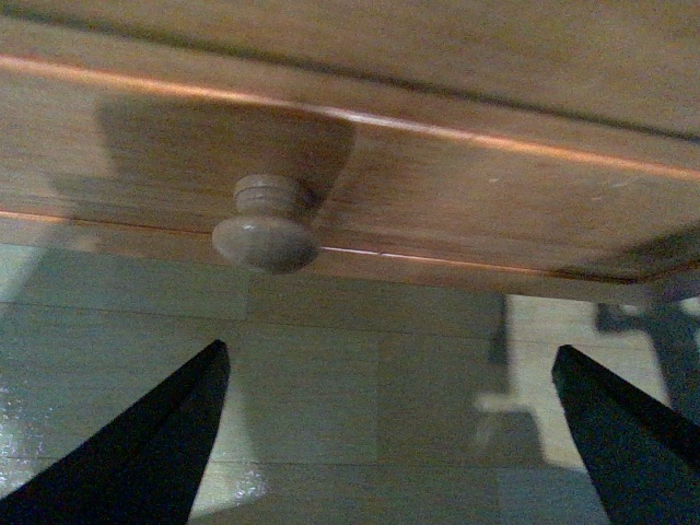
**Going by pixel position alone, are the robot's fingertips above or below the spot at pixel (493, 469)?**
above

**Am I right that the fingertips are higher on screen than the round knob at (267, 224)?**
no

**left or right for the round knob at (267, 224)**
left

